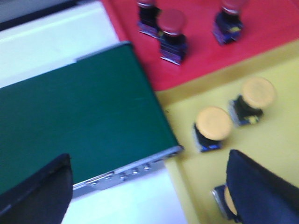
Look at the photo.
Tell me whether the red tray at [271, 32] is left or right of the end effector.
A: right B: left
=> A
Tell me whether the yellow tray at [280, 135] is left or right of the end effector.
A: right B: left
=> A
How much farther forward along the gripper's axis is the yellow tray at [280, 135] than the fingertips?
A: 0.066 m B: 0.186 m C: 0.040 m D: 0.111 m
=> B
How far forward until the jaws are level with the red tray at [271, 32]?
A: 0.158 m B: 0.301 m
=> B
